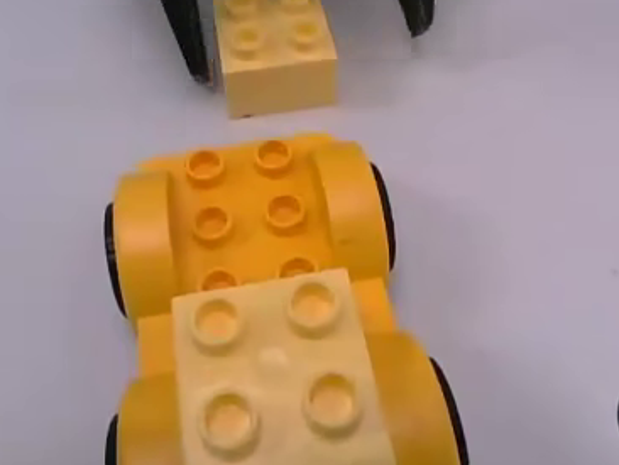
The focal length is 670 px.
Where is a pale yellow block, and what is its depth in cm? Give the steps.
Location: (288, 454)
Edge pixels: (181, 422), (379, 407)
Size in pixels = √((379 − 181)² + (422 − 407)²) = 199 px
Real size ≈ 3.1 cm
Distance from the camera = focal length × real size / size in pixels = 670 × 3.1 / 199 = 10.4 cm
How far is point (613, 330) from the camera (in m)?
0.150
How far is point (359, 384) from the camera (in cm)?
10.4
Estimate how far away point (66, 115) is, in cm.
19.5
